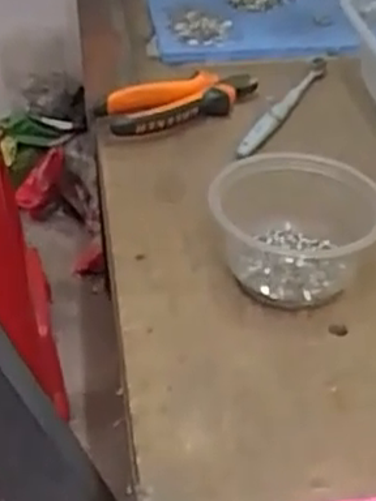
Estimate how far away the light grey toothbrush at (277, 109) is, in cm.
74.8
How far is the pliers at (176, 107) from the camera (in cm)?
73.6
